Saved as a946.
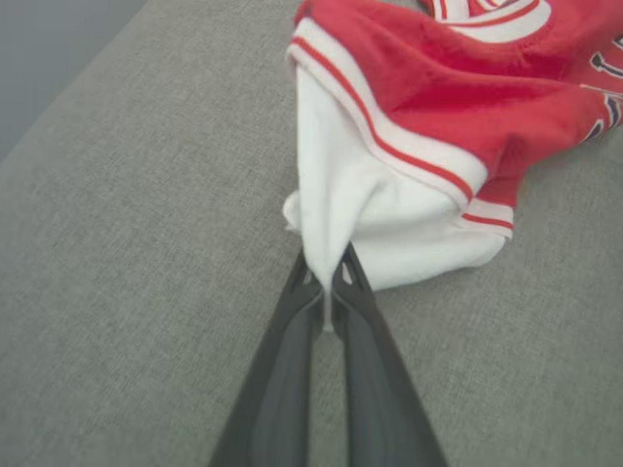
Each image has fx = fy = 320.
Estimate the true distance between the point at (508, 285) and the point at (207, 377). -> 0.162 m
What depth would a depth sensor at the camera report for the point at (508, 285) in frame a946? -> 0.168 m
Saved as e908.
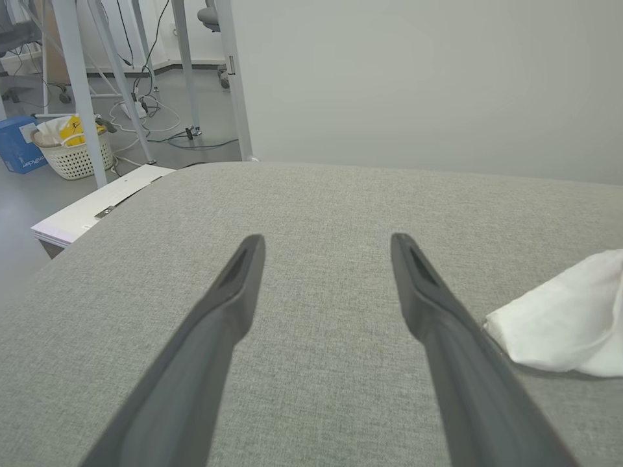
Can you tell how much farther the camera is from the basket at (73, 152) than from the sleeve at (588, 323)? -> 0.989 m
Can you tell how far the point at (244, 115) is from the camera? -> 0.672 m
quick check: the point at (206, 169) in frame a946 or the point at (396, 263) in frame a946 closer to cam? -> the point at (396, 263) in frame a946
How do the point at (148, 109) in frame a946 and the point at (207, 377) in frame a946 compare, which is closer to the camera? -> the point at (207, 377) in frame a946
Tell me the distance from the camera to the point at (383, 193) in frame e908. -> 0.347 m
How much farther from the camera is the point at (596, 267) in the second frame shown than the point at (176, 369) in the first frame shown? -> 0.028 m
